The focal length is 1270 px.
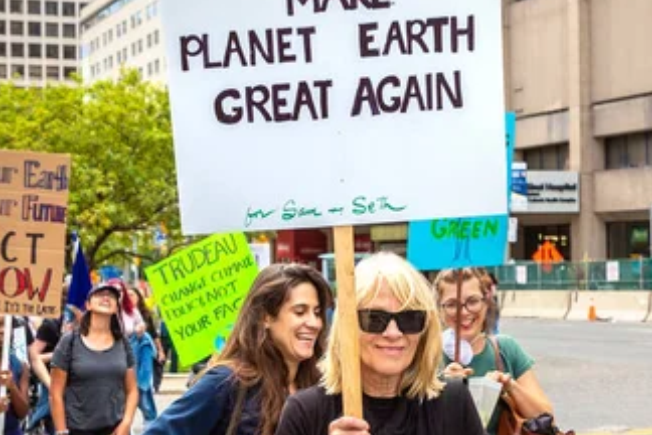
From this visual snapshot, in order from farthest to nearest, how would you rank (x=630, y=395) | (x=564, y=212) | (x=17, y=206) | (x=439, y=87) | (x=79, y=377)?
(x=564, y=212), (x=630, y=395), (x=17, y=206), (x=79, y=377), (x=439, y=87)

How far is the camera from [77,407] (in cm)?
774

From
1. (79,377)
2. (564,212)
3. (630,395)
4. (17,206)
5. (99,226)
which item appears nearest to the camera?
(79,377)

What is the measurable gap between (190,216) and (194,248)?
20.6 ft

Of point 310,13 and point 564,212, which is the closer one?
point 310,13

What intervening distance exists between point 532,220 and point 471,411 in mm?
51242

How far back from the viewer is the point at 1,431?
296 inches

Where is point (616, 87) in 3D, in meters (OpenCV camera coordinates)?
(11.40, -5.08, 50.16)

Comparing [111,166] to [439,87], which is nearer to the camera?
[439,87]

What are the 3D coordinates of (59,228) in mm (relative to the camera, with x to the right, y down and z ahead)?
(-1940, 81, 9249)

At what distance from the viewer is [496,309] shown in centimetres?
596

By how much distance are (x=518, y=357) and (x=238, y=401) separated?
1.49 m

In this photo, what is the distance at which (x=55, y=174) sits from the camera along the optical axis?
9485 millimetres

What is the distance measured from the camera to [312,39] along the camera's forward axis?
368 centimetres

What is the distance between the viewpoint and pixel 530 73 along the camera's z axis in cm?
5454

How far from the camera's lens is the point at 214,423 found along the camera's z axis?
164 inches

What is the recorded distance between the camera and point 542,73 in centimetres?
5382

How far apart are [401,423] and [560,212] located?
49321mm

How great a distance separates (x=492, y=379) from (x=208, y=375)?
47.6 inches

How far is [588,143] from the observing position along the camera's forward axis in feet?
169

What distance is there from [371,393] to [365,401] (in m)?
0.03

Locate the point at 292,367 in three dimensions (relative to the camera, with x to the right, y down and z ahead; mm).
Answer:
(-111, 502, 4253)
